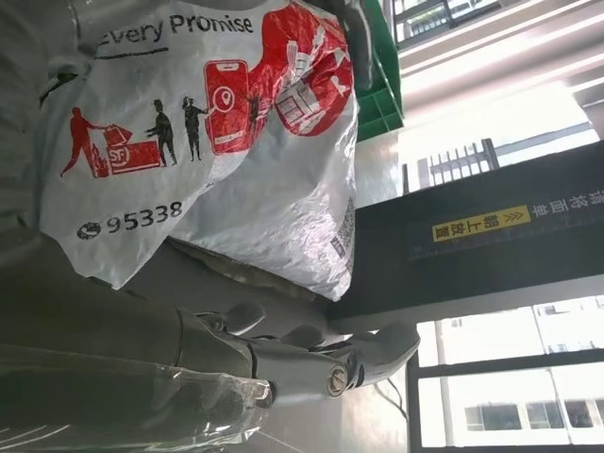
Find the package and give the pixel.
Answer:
(225, 122)

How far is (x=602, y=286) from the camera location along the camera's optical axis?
30.3cm

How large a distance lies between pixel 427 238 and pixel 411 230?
2.0cm

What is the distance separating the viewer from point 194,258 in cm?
25.3

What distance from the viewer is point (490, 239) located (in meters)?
0.353

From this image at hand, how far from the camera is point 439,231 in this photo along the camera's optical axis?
1.265ft

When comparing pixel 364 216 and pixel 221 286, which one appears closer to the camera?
pixel 221 286

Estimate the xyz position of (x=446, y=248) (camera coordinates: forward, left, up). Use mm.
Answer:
(370, -133, -21)

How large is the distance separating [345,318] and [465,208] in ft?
0.510

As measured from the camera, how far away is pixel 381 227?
0.424 metres

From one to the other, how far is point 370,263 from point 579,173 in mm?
200

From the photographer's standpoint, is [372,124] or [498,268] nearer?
[498,268]

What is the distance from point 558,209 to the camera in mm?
335

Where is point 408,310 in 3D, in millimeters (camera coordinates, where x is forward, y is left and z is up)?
(361, -95, -75)

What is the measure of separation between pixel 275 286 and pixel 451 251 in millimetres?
165

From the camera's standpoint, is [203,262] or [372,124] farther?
[372,124]

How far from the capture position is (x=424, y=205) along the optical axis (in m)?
0.413

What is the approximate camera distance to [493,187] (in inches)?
15.05
